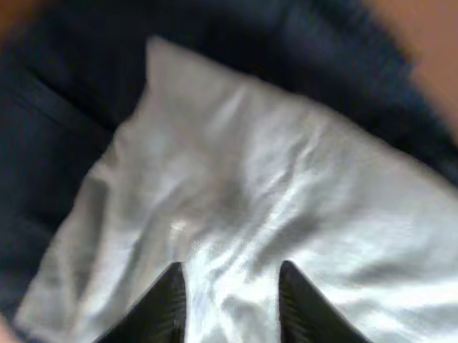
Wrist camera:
The depth of the dark navy fabric garment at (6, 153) is 6 inches.
The depth of the cloth at (239, 182) is 8 inches.
Laterally, the dark navy fabric garment lies away from the gripper tips by 5 inches to the left.
